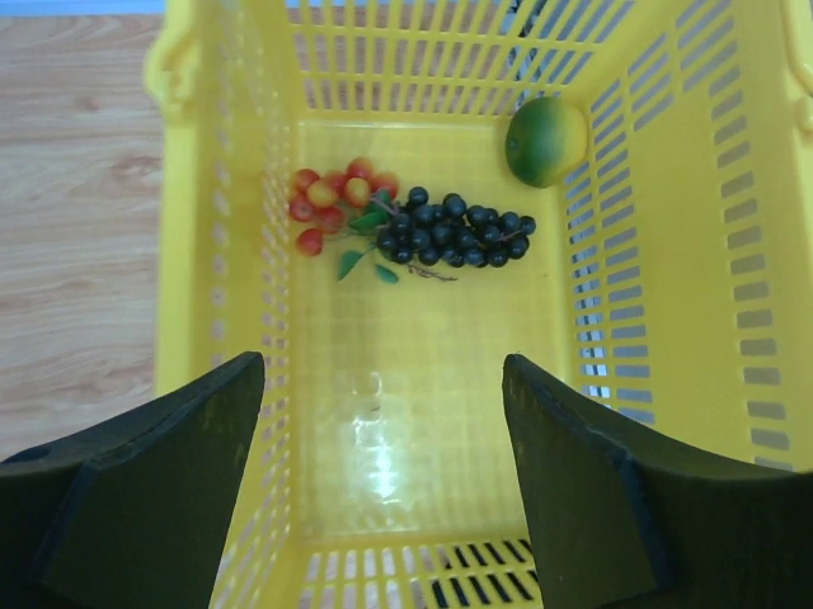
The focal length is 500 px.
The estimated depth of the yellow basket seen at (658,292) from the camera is 0.35 metres.
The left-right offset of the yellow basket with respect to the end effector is 0.19 metres right.
